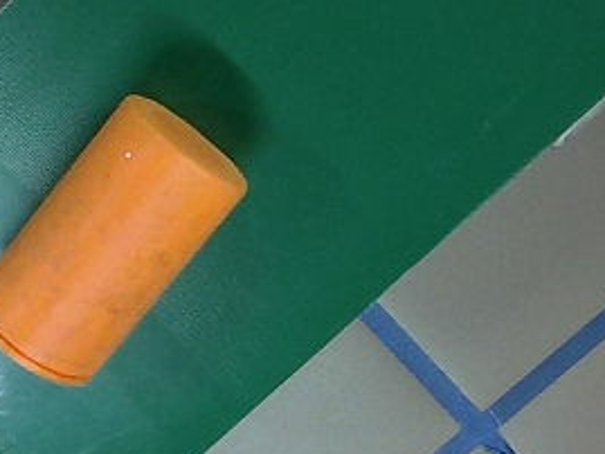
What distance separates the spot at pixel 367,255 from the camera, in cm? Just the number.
34.2

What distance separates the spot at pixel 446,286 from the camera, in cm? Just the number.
41.9

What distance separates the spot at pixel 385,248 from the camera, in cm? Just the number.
34.2

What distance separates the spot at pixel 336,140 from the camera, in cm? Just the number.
33.4

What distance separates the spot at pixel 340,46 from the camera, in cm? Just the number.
32.7

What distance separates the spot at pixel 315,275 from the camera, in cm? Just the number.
34.4

